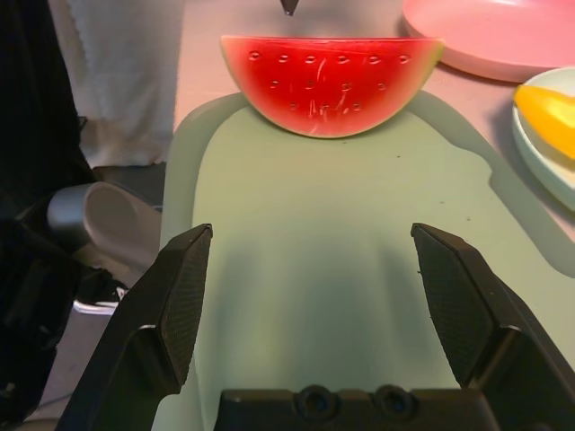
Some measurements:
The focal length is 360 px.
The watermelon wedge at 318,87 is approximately 62 mm in width.
